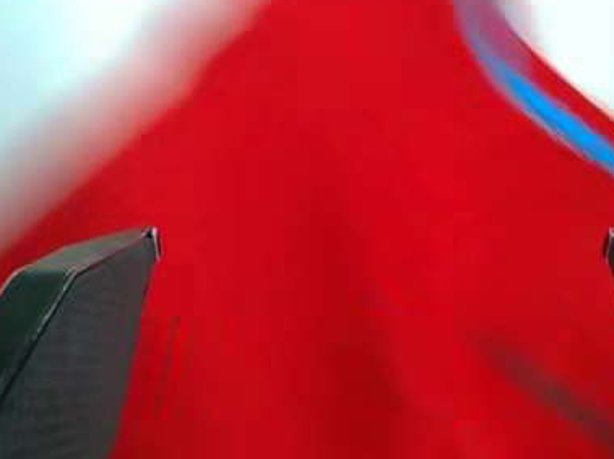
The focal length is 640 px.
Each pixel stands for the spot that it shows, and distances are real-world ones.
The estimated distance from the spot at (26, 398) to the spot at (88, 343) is 0.014 meters.
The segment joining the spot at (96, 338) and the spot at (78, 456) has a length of 0.013 meters.
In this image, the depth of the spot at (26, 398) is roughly 0.064 meters.
